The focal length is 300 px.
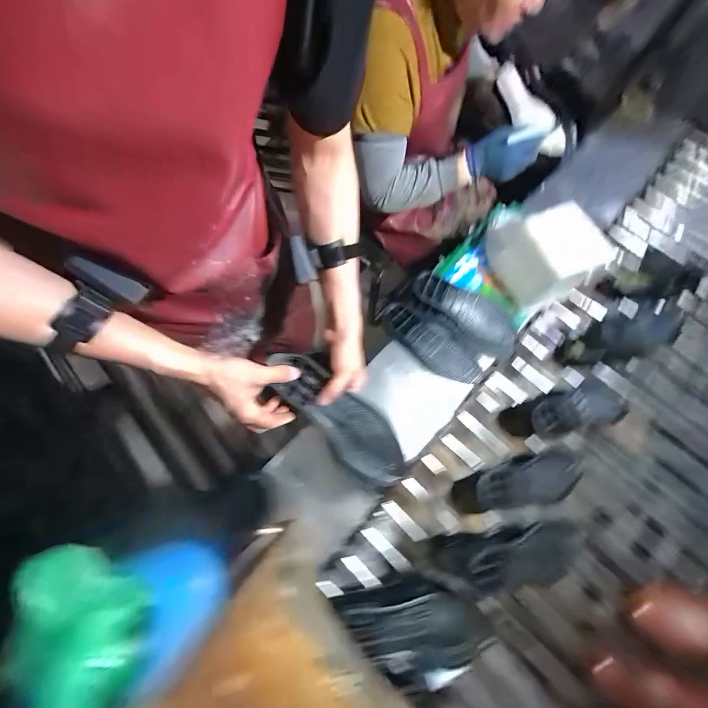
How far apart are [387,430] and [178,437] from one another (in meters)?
0.999

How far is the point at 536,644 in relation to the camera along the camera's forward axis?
0.642 m

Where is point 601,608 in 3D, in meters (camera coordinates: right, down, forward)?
(0.524, 0.538, 0.639)

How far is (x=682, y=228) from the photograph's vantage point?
102.2 centimetres

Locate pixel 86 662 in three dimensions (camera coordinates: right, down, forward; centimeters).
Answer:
(-13.7, 15.8, 15.4)

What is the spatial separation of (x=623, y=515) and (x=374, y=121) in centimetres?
110.1

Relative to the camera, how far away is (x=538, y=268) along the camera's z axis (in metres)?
0.850

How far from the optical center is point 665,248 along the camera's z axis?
3.337 feet

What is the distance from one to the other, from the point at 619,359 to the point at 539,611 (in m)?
0.691

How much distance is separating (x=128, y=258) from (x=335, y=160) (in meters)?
0.281

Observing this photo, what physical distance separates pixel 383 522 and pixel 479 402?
378mm

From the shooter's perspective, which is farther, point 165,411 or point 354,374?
point 165,411

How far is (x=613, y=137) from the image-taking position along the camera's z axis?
1001mm

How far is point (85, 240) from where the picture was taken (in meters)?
0.302

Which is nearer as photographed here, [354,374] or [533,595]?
[354,374]

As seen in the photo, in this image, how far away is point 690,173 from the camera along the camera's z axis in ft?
3.577

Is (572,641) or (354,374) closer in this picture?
(354,374)

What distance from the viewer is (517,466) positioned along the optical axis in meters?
0.625

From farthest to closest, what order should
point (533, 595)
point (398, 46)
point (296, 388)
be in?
point (533, 595) > point (398, 46) > point (296, 388)

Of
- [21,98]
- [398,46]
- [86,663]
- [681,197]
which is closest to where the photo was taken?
[86,663]

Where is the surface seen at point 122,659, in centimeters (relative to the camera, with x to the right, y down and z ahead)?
(-12.5, 16.5, 16.3)

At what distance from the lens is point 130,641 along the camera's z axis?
16.9 cm

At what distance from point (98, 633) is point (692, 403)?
1271 mm
